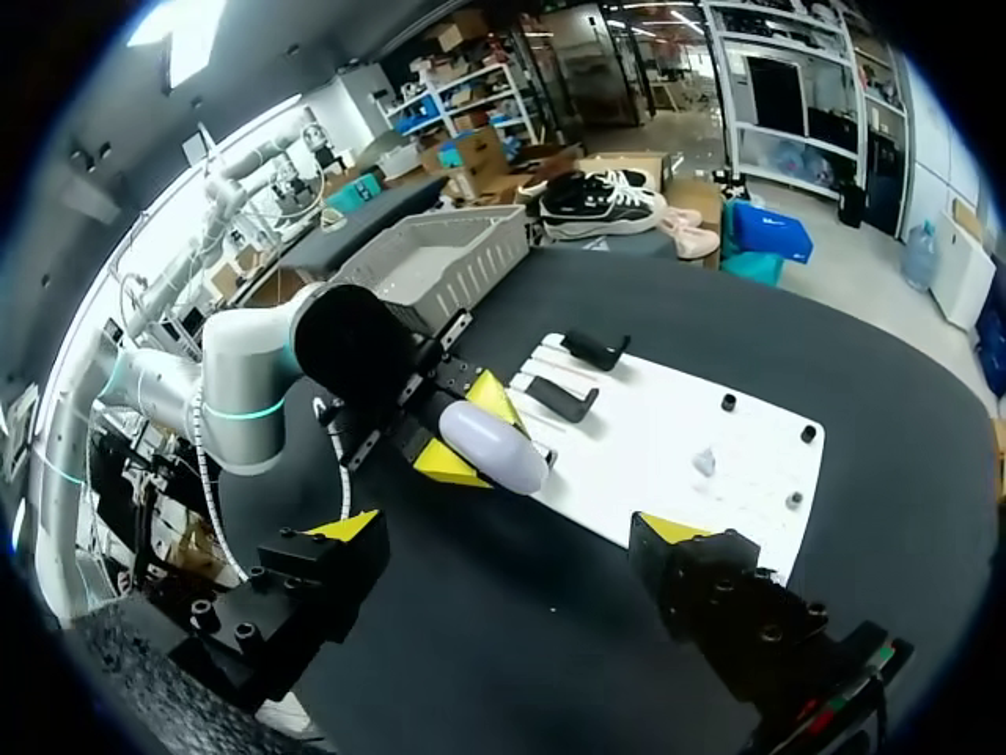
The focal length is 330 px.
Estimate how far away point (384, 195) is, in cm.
143.7
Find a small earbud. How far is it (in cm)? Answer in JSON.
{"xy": [706, 464], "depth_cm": 18.9}
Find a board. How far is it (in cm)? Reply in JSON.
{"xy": [678, 427], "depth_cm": 24.4}
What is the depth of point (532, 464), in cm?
14.0
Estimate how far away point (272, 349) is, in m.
0.260
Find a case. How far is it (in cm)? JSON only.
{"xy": [489, 445], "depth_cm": 13.5}
